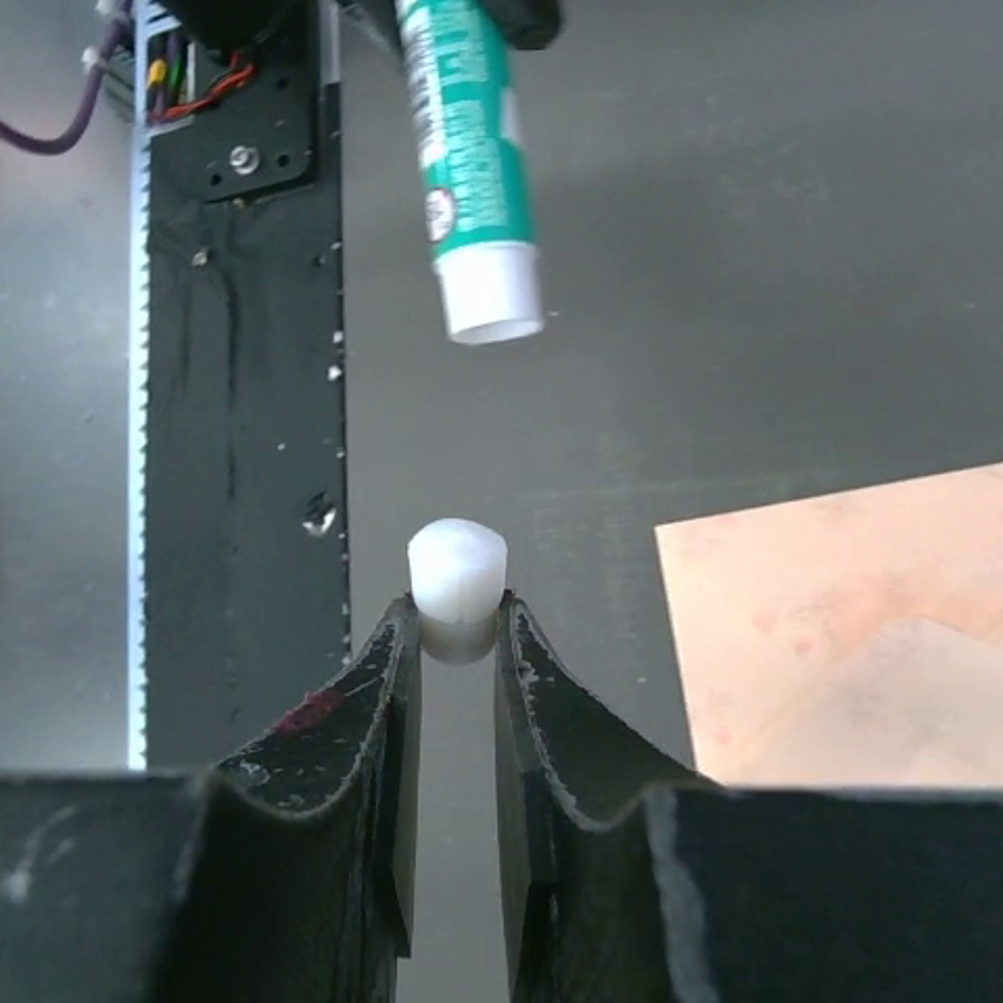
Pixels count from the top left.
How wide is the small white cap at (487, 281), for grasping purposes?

18mm

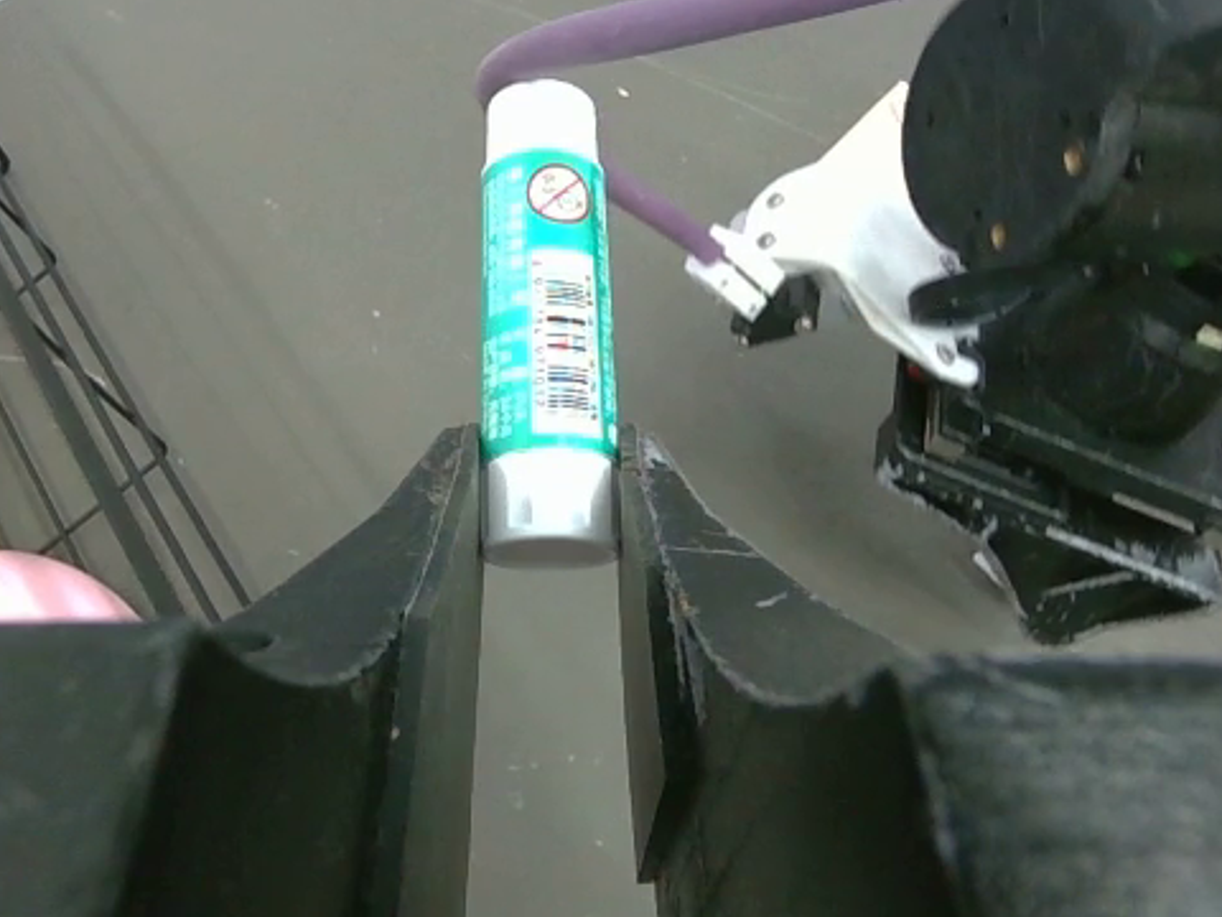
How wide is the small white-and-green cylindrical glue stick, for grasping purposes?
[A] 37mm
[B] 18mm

[B] 18mm

